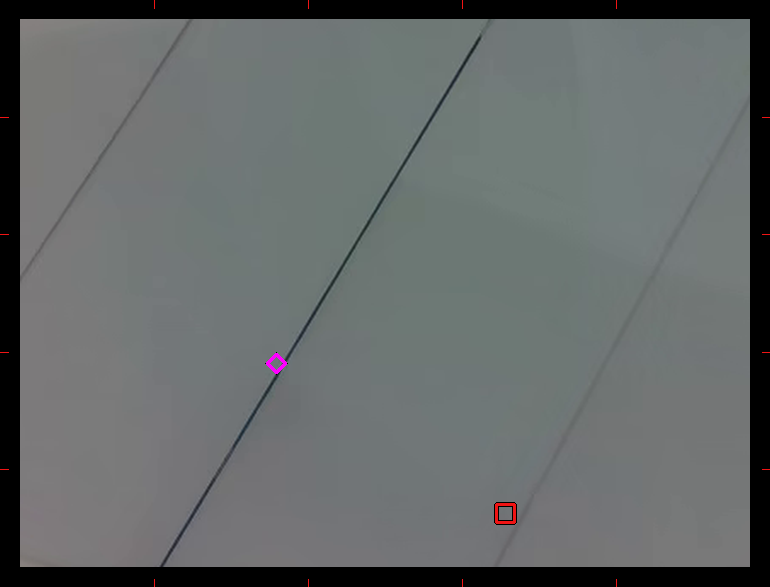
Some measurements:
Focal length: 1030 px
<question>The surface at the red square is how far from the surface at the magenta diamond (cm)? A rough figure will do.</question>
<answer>36 centimeters</answer>
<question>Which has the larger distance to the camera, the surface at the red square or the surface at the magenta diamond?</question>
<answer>the surface at the magenta diamond</answer>
